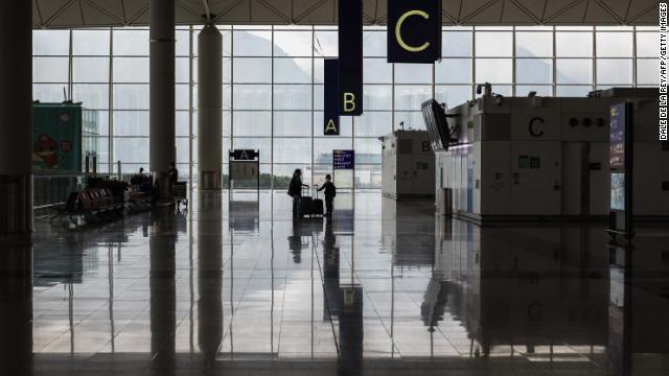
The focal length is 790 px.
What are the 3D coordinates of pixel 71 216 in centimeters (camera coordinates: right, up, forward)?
(-794, -87, 2392)

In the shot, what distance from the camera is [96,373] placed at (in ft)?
19.5

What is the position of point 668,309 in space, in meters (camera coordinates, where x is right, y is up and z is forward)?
(3.66, -1.33, 8.67)

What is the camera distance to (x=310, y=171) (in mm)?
50500

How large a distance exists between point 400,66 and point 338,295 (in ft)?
134

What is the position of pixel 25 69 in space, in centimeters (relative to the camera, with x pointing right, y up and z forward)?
(-654, 251, 1677)

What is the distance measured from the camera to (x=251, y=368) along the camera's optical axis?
610cm

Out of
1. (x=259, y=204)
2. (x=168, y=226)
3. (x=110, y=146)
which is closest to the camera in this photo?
(x=168, y=226)

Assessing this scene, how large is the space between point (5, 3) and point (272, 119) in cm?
3341

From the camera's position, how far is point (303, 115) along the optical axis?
1955 inches

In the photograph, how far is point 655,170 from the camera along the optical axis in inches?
912

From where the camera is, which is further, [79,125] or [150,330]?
[79,125]

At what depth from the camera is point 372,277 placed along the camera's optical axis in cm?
1113

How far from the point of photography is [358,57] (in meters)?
24.0

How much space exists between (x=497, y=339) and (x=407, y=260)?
20.1ft

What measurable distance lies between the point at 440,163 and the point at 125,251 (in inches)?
632

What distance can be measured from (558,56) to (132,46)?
26.6m

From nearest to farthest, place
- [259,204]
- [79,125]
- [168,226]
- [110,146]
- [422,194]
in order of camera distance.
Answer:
[168,226]
[79,125]
[259,204]
[422,194]
[110,146]

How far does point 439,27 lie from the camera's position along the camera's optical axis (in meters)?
15.2

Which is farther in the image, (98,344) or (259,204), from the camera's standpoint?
(259,204)

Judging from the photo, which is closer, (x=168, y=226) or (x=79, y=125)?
(x=168, y=226)

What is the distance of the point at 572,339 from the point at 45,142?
2555 cm

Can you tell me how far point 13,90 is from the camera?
1652 centimetres
